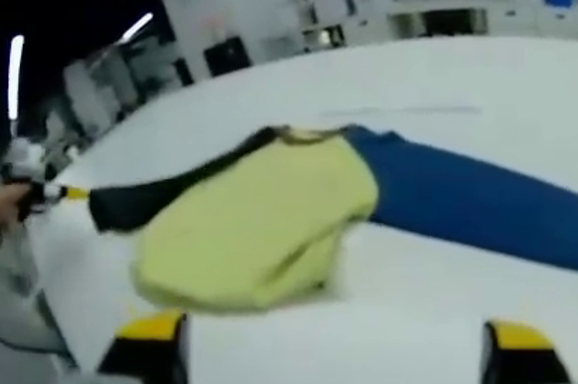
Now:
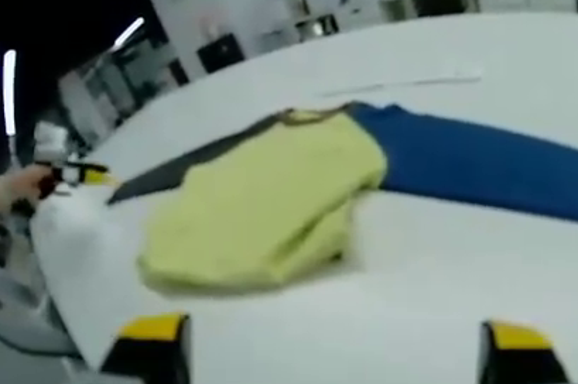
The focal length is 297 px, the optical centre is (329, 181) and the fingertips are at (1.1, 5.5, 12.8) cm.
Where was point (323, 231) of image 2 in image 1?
[309, 259]
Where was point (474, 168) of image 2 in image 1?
[464, 206]
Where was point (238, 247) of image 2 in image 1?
[229, 266]
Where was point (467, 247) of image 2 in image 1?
[448, 286]
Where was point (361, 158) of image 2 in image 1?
[353, 187]
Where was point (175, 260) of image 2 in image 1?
[169, 272]
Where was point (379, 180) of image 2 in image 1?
[370, 211]
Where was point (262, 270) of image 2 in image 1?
[249, 292]
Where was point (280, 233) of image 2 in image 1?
[269, 257]
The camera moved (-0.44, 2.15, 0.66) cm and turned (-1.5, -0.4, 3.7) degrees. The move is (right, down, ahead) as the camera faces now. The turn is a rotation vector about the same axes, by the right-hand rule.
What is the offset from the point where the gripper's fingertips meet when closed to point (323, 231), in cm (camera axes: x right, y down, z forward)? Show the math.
Match in image 1: (309, 259)
Lens distortion: too large to triangulate
Depth by eye ≈ 26.0 cm
Right of the camera = (x − centre x) × depth ÷ focal length = (323 − 329) × 26.0 ÷ 297 = -0.5 cm
Down from the camera = (y − centre y) × depth ÷ focal length = (231 − 181) × 26.0 ÷ 297 = 4.4 cm
From the fingertips = (right, down, depth) − fingertips = (-0.5, 4.4, 26.0) − (1.1, 5.5, 12.8) = (-1.6, -1.1, 13.2) cm
Between the fingers? no
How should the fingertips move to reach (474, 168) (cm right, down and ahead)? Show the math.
Match in image 1: (464, 206)
Lens distortion: too large to triangulate
Depth by eye ≈ 26.7 cm
Right of the camera ≈ 14.2 cm
Down from the camera ≈ -1.2 cm
From the fingertips = (right, down, depth) − fingertips = (14.2, -1.2, 26.7) − (1.1, 5.5, 12.8) = (13.1, -6.7, 13.9) cm
Between the fingers? no
